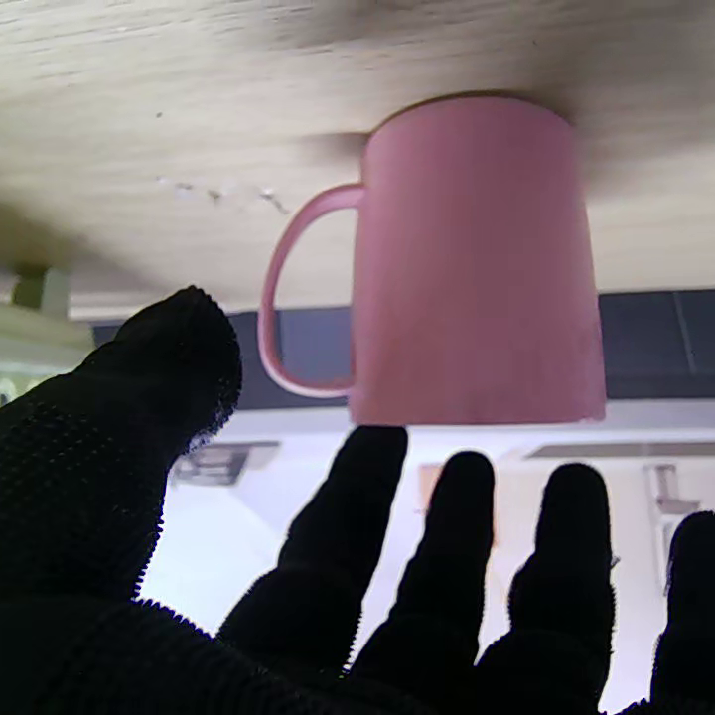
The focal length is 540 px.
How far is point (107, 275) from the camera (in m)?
0.34
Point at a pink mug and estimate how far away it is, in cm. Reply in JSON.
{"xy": [477, 334], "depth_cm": 13.3}
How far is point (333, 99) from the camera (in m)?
0.15
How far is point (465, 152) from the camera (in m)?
0.14
